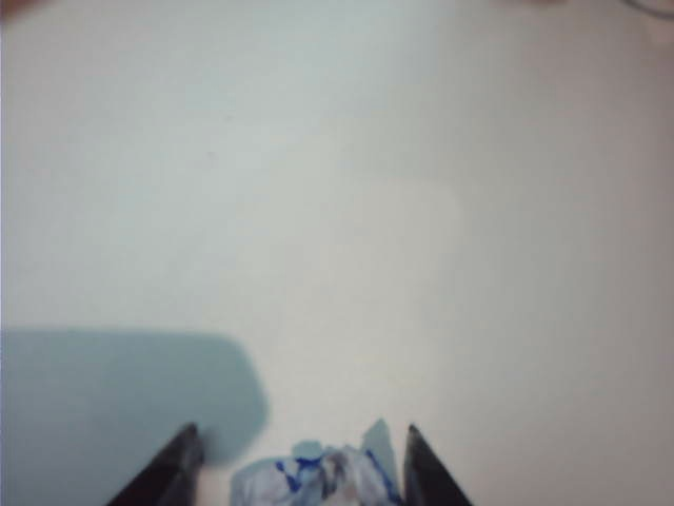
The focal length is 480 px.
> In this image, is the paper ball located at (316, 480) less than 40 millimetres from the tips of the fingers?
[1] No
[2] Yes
[2] Yes
